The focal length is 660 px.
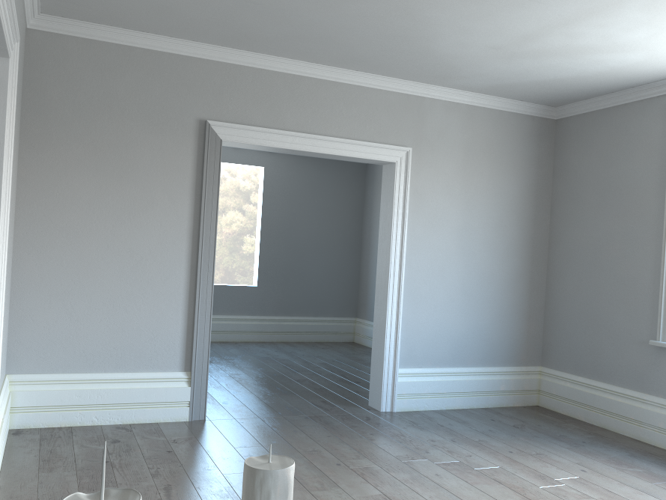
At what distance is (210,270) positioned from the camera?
4903 millimetres

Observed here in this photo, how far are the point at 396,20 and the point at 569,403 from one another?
361 centimetres

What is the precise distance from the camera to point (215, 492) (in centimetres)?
345

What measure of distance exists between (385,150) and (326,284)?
4448 mm

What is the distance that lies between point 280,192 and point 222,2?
5.42m

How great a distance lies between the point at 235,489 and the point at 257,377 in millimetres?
3124

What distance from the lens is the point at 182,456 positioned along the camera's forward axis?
4024 mm

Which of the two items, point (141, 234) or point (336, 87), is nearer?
point (141, 234)

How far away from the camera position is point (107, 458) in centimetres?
390

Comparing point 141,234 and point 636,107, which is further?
point 636,107

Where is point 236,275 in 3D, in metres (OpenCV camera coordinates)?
(-1.68, 0.44, 11.53)

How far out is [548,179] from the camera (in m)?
6.14

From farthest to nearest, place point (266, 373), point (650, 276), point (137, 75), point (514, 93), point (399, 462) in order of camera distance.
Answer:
point (266, 373), point (514, 93), point (650, 276), point (137, 75), point (399, 462)

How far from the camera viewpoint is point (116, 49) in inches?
183

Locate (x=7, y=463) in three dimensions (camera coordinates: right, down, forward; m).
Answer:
(-1.82, 1.20, 3.71)

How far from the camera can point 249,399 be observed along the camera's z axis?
565 cm

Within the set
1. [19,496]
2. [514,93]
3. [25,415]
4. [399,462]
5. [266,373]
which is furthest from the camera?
[266,373]

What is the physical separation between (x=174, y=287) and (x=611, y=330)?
350 cm

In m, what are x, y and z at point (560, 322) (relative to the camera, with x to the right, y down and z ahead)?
(2.04, 0.66, 5.95)

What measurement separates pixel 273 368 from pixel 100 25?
399 centimetres

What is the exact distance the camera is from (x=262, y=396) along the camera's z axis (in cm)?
580

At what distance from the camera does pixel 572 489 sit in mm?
3831

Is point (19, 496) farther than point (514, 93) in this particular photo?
No
